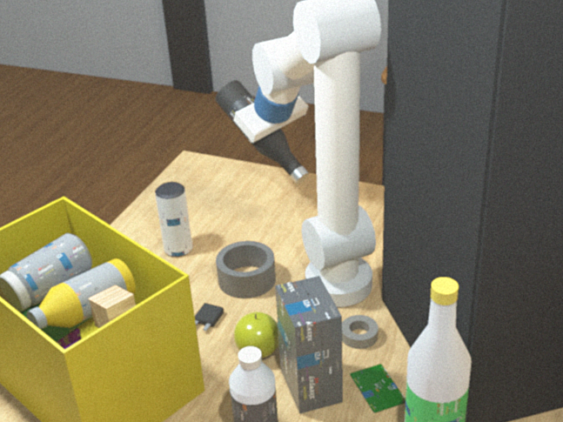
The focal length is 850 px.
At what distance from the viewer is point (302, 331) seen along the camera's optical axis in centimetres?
113.7

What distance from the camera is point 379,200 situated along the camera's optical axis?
1669 mm

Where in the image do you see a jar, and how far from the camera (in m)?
(44, 271), 1.194 m

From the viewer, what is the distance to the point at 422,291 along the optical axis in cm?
122.0

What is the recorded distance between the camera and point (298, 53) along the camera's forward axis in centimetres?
127.7

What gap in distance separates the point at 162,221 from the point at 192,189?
9.42 inches

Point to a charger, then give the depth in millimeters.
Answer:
(209, 315), 1389 millimeters

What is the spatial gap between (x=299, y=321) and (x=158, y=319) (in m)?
0.188

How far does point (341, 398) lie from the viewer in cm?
123.1

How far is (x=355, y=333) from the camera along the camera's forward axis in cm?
132.9

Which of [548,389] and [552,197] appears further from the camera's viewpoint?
[548,389]

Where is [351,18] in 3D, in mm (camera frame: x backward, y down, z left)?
(-1150, -260, -95)

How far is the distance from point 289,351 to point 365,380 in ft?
0.470

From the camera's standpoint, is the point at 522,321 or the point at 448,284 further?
the point at 522,321

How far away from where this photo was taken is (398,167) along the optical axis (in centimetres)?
121.7

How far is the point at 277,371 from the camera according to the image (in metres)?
1.297

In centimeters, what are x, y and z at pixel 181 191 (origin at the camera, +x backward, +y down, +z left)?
(-148.3, -3.3, 17.4)

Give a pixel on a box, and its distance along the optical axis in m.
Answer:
[310, 344], 1.154 m

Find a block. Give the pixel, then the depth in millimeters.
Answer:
(110, 304), 1153 millimeters

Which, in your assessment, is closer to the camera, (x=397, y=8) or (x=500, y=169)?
(x=500, y=169)

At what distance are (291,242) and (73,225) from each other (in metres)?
0.418
